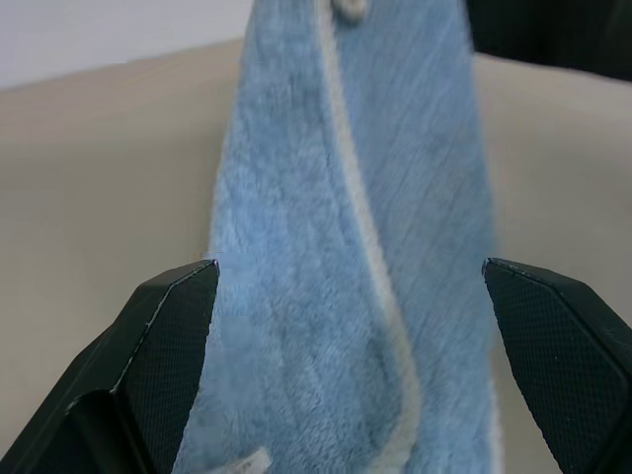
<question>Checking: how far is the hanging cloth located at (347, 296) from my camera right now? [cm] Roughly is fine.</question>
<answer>16 centimeters</answer>
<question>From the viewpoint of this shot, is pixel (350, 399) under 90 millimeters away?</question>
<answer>no</answer>
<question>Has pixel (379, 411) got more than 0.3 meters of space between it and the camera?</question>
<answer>no</answer>
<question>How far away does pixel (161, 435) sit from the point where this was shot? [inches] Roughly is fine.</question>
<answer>3 inches</answer>
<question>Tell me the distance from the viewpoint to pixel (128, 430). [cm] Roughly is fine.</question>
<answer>6 centimeters</answer>
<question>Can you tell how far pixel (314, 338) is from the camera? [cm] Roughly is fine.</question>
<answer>15 centimeters</answer>
